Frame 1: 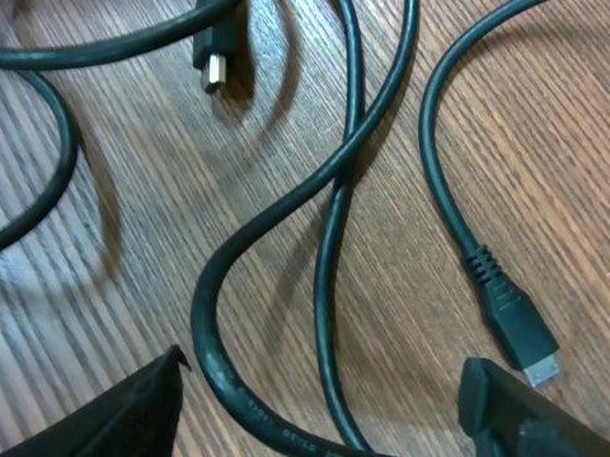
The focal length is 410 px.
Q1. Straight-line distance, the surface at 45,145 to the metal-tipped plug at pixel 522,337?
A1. 6.8 inches.

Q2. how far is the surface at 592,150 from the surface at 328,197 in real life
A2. 3.6 inches.

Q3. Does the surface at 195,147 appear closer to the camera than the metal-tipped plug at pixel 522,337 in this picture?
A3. No.

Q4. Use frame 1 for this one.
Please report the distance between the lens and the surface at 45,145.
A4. 6.0 inches.

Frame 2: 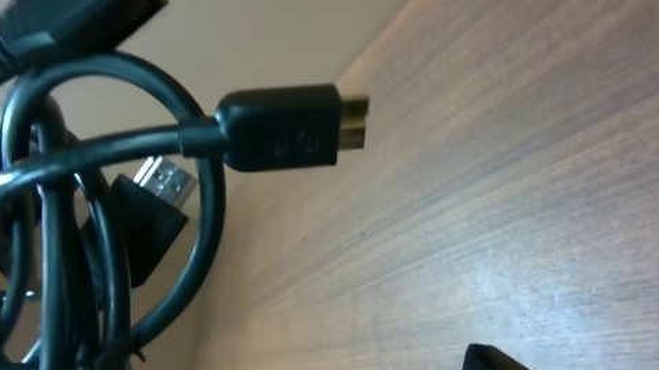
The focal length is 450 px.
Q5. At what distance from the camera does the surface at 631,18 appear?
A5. 10.6 inches.

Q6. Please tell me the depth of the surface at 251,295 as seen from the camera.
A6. 27.6 inches.

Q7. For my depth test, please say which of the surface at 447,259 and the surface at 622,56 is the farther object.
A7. The surface at 447,259.

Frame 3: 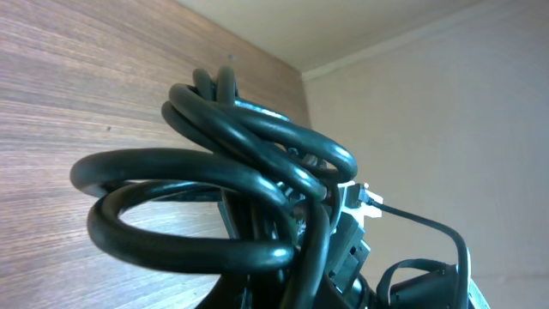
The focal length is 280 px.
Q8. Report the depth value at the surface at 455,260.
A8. 27.2 inches.

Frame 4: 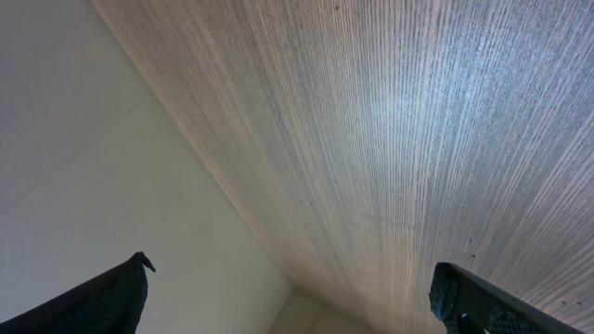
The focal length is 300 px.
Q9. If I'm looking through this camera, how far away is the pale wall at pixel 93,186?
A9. 15.9 inches.

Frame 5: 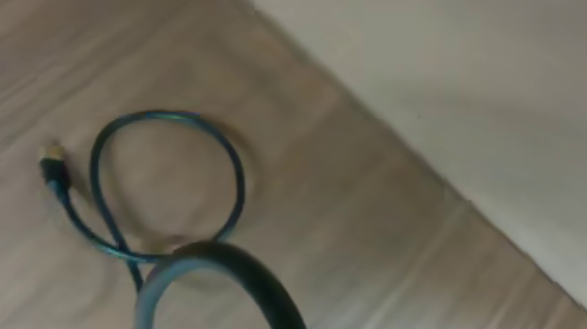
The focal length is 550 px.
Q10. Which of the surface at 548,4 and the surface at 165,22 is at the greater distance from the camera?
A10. The surface at 165,22.

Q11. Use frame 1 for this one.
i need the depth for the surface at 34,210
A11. 5.2 inches.

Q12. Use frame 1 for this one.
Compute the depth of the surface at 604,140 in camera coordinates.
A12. 5.3 inches.

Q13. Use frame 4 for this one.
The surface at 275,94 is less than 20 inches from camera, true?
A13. Yes.

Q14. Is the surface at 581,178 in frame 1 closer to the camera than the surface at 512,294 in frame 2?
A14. Yes.

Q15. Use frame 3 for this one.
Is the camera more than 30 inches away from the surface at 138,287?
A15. No.

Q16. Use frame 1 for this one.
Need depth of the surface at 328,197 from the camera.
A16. 5.5 inches.

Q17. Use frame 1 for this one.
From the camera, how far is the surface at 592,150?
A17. 5.3 inches.

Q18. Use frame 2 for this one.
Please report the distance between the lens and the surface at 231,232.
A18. 34.0 inches.

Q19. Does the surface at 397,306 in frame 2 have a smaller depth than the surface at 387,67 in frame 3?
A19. Yes.

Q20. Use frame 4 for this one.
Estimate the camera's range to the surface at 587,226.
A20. 9.2 inches.

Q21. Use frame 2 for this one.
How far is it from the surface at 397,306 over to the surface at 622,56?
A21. 9.5 inches.

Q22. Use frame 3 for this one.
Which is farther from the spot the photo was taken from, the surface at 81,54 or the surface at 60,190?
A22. The surface at 81,54.

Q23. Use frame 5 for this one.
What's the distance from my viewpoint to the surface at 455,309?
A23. 15.0 inches.

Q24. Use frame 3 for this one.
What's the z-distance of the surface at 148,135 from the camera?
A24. 15.9 inches.

